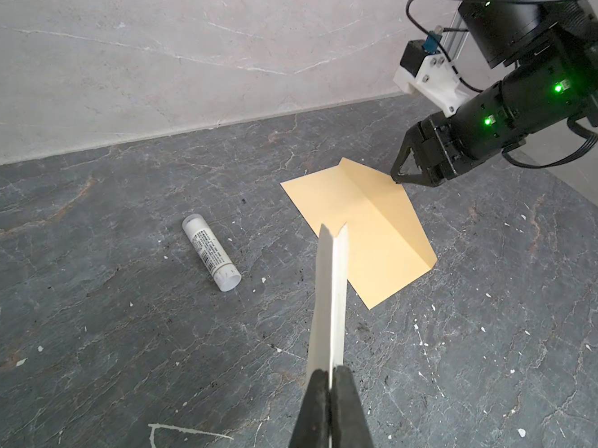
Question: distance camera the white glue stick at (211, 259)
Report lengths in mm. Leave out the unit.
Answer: 343

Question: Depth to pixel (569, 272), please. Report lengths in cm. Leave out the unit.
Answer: 40.6

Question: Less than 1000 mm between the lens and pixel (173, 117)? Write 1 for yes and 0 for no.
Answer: 1

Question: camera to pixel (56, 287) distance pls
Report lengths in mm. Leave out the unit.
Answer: 335

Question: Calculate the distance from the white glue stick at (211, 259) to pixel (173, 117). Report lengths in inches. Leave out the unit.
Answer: 11.5

